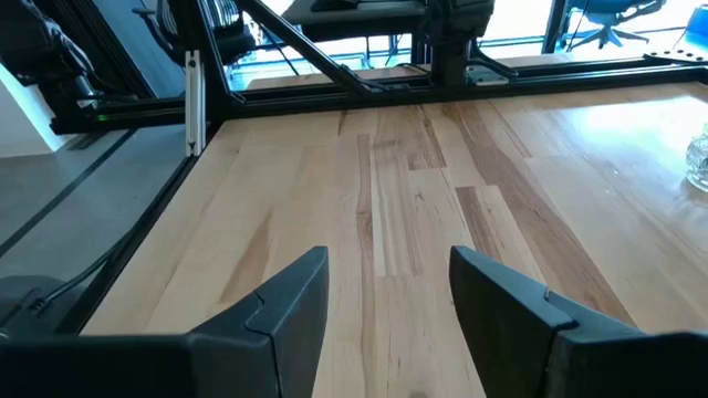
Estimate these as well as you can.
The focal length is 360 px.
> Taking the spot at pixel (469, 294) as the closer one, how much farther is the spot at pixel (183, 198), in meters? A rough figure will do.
0.31m
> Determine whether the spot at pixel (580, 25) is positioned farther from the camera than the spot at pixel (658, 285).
yes
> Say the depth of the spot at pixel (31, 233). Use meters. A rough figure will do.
1.82m
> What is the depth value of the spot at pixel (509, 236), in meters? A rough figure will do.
0.32m
